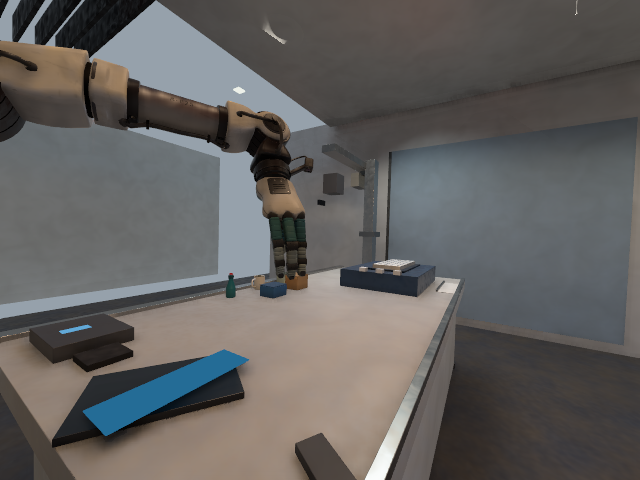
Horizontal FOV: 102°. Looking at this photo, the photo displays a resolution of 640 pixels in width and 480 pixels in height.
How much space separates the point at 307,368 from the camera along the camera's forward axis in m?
0.813

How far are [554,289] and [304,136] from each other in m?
4.643

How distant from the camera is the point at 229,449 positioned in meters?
0.505

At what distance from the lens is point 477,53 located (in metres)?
2.820

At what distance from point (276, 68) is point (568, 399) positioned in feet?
14.322

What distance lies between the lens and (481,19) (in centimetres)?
237.8

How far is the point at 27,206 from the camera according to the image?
4332 millimetres

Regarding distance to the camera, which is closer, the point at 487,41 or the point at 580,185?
the point at 487,41

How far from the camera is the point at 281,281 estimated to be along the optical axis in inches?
83.13

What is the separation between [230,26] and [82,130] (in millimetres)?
4290

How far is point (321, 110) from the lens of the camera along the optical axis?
4.236 m

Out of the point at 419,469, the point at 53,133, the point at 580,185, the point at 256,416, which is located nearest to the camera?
the point at 256,416

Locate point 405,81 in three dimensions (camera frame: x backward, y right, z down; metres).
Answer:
(-3.371, 1.111, -2.059)

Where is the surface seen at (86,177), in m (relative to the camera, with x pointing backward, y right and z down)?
(-4.960, -4.463, -1.195)

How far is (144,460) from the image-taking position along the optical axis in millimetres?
476

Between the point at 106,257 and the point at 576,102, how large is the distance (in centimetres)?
797.8

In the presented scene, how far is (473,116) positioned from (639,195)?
2012 millimetres

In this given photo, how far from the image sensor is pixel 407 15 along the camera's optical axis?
7.734 feet

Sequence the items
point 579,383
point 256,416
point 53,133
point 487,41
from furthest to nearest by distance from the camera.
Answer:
point 53,133
point 487,41
point 579,383
point 256,416

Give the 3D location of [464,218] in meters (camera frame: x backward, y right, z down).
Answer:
(-3.715, 2.069, -0.308)

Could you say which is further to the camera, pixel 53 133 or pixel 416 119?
pixel 53 133

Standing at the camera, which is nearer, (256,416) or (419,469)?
(256,416)

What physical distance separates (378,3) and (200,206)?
6138 millimetres
